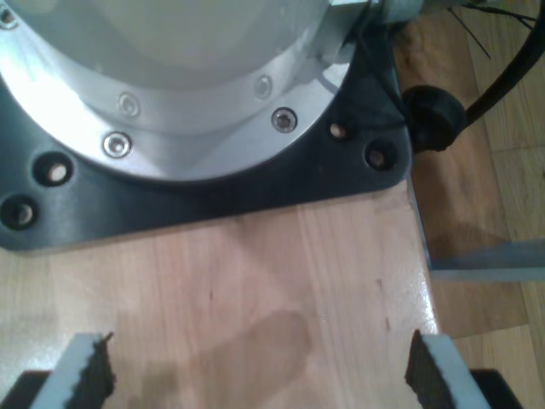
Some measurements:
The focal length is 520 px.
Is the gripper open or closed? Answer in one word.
Open
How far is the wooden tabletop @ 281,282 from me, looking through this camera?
0.182 m
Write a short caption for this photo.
A round silver base is bolted to a black plate on a light wooden surface.
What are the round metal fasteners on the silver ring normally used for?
Holding parts together
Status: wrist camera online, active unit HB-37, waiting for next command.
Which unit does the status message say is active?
The active unit is HB-37.
